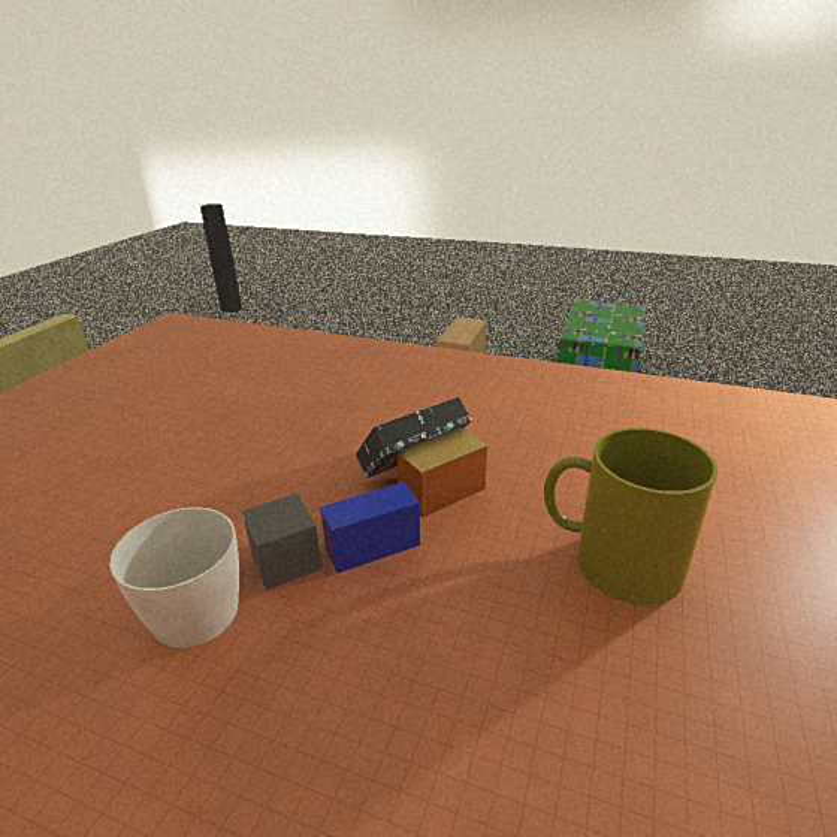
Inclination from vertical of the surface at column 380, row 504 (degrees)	90
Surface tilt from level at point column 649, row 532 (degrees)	90
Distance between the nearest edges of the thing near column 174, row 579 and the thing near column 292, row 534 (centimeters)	1.4
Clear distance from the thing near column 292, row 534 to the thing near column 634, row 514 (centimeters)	19.9
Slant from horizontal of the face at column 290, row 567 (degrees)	90
